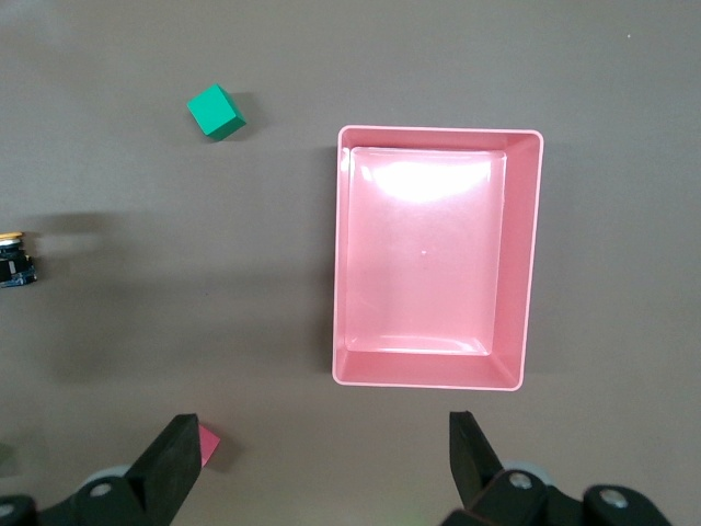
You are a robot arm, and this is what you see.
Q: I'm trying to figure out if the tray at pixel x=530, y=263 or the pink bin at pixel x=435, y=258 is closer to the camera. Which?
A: the tray
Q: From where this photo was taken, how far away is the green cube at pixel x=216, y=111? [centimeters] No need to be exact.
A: 55 centimeters
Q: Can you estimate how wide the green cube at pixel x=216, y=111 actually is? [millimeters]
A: 56 millimeters
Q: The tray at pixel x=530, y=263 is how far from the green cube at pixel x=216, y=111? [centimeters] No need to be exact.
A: 44 centimeters
